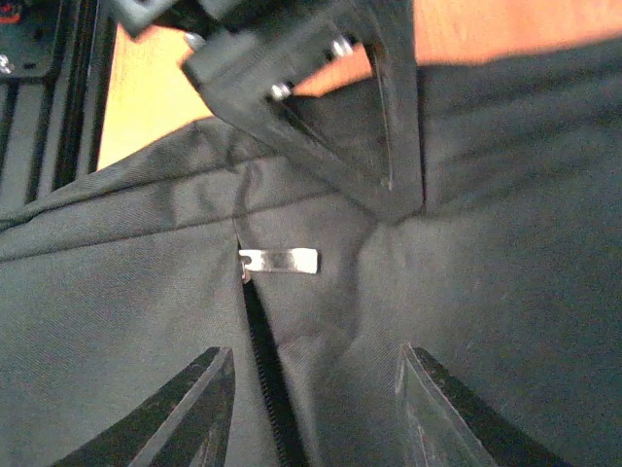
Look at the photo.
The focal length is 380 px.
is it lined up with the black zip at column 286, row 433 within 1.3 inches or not Nope
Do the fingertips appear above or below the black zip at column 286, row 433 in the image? Above
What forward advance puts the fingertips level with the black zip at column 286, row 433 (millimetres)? 24
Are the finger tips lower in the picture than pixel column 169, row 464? Nope
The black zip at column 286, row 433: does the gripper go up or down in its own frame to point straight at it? down
